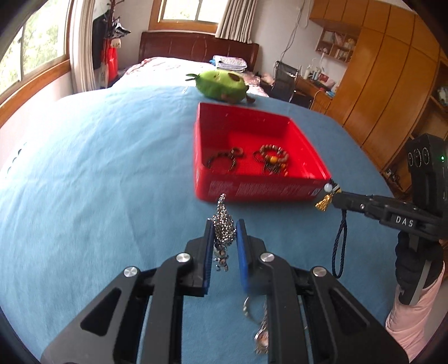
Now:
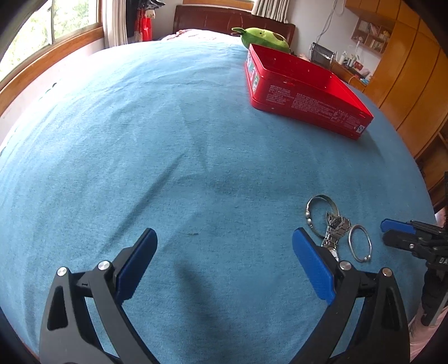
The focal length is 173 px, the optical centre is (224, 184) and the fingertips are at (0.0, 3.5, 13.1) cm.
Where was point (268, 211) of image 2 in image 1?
[211, 312]
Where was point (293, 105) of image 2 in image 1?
[237, 194]
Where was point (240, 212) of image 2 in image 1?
[188, 316]
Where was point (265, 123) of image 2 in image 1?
[208, 220]
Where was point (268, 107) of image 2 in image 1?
[212, 198]
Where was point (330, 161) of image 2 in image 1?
[275, 247]
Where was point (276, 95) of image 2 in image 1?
[218, 189]
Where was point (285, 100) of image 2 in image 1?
[228, 191]
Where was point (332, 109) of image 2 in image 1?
[281, 186]
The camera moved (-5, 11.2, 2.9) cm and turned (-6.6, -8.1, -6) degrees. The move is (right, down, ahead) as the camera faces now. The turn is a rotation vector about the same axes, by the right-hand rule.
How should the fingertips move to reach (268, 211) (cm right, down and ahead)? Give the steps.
In image 1: (211, 312)
Lens distortion: too large to triangulate
Depth ≈ 16.0 cm
Right of the camera = (x − centre x) × depth / focal length = (268 − 224) × 16.0 / 173 = 4.1 cm
Down from the camera = (y − centre y) × depth / focal length = (211 − 184) × 16.0 / 173 = 2.5 cm
From the fingertips = (right, down, depth) − fingertips = (4.1, 2.5, 16.0) − (0.0, 3.5, 13.1) = (4.1, -1.0, 2.9) cm
Would closing now pinch that exact spot? no
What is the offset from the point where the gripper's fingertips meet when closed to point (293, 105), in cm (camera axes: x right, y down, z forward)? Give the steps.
In image 1: (237, 194)
Lens distortion: too large to triangulate
Depth ≈ 23.7 cm
Right of the camera ≈ 10.8 cm
Down from the camera ≈ -12.4 cm
From the fingertips = (right, down, depth) − fingertips = (10.8, -12.4, 23.7) − (0.0, 3.5, 13.1) = (10.8, -15.9, 10.6) cm
Would closing now pinch that exact spot? no
